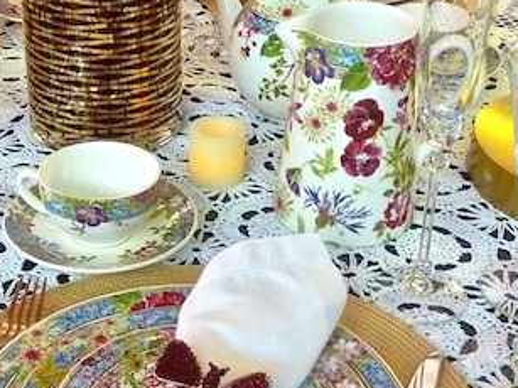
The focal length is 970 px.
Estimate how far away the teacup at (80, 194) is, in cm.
78.4
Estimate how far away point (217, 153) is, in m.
0.856
